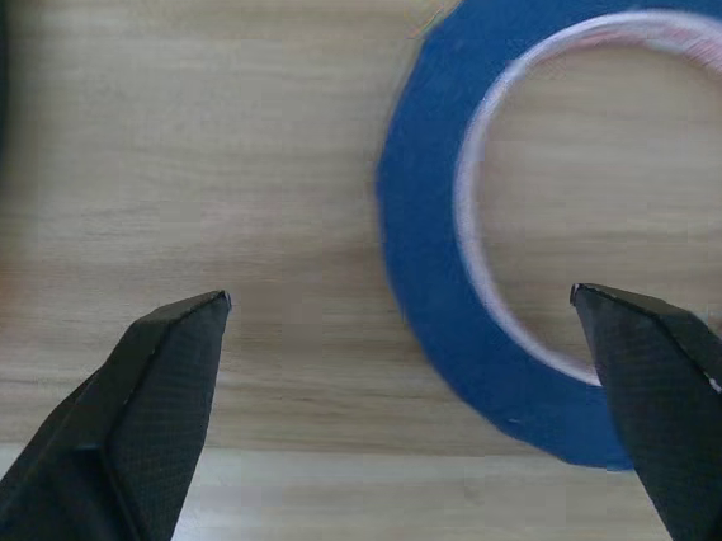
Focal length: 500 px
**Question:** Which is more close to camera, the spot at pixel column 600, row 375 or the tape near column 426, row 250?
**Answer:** The spot at pixel column 600, row 375

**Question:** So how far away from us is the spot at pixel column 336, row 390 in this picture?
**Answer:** 12.1cm

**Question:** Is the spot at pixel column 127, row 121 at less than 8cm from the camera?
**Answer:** No

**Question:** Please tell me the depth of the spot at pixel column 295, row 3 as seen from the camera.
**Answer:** 11.5cm

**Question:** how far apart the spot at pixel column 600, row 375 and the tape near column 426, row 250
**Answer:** 4.4cm

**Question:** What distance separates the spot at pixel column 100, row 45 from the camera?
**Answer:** 11.2cm

